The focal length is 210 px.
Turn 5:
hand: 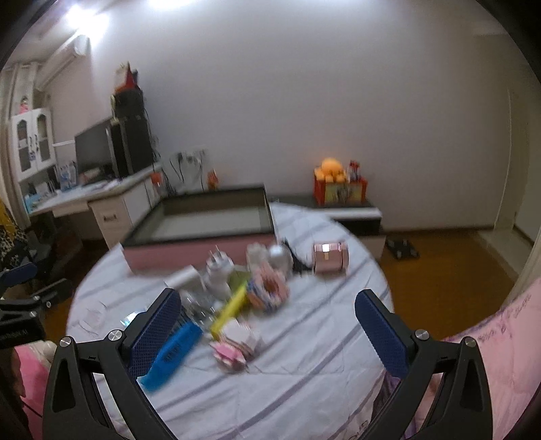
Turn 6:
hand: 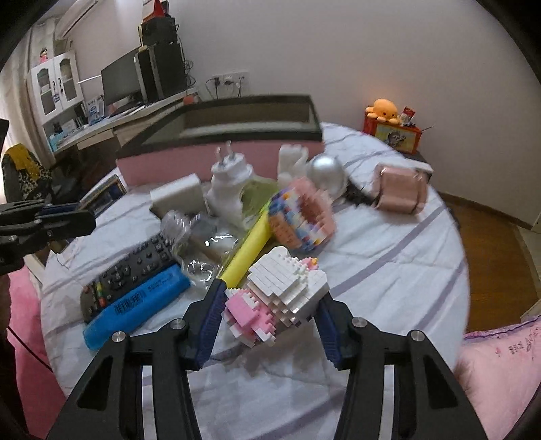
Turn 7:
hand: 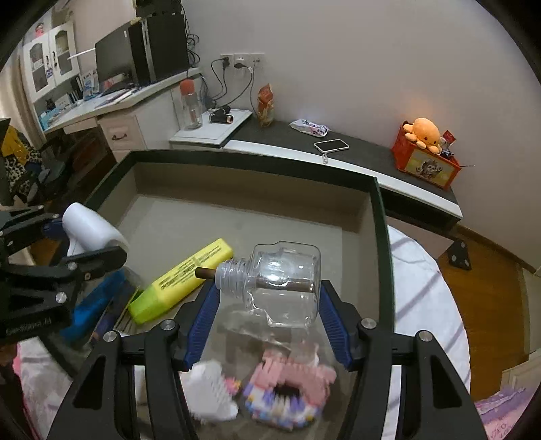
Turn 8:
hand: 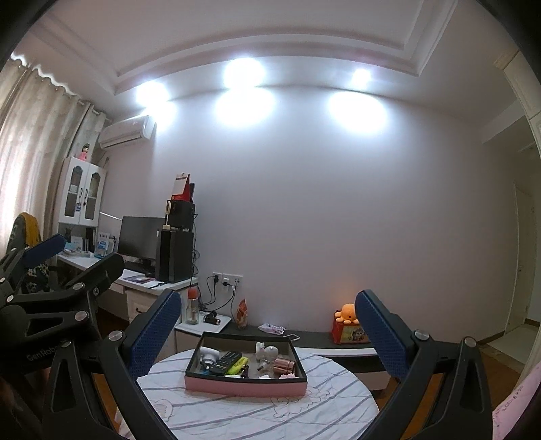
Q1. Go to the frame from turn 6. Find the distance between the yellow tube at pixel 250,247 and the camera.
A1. The distance between the lens and the yellow tube at pixel 250,247 is 14.4 centimetres.

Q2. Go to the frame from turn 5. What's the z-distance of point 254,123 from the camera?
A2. The camera sees point 254,123 at a depth of 121.5 centimetres.

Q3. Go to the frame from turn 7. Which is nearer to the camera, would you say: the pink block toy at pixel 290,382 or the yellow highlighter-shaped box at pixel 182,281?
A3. Of the pink block toy at pixel 290,382 and the yellow highlighter-shaped box at pixel 182,281, the camera is closer to the pink block toy.

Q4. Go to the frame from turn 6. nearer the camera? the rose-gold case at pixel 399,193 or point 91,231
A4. Of the rose-gold case at pixel 399,193 and point 91,231, the lower depth value goes to point 91,231.

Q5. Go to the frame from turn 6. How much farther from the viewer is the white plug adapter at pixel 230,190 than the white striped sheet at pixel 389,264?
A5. The depth gap between the white striped sheet at pixel 389,264 and the farther white plug adapter at pixel 230,190 is 3.0 centimetres.

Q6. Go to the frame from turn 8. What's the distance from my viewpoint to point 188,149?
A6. Seen from the camera, point 188,149 lies at a depth of 169.9 centimetres.

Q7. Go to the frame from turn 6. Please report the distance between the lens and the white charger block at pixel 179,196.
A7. The distance between the camera and the white charger block at pixel 179,196 comes out to 17.9 centimetres.

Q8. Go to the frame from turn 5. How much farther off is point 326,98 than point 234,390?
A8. Seen from the camera, point 326,98 lies further off than point 234,390 by about 95.2 centimetres.

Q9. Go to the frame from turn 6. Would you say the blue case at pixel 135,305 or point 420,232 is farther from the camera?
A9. Of the blue case at pixel 135,305 and point 420,232, the one with the larger depth is point 420,232.

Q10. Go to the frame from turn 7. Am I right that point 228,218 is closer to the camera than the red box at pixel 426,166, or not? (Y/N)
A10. Y.

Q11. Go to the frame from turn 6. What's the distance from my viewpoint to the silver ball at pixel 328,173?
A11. Looking through the camera, the silver ball at pixel 328,173 is about 17.7 centimetres away.

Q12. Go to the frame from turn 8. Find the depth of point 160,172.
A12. Point 160,172 appears at a camera distance of 172.7 centimetres.

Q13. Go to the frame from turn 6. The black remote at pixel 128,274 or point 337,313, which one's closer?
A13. Measured from the camera, the closer of point 337,313 and the black remote at pixel 128,274 is point 337,313.

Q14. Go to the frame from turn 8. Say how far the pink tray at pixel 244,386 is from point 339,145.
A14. The segment joining the pink tray at pixel 244,386 and point 339,145 has a length of 168.1 centimetres.

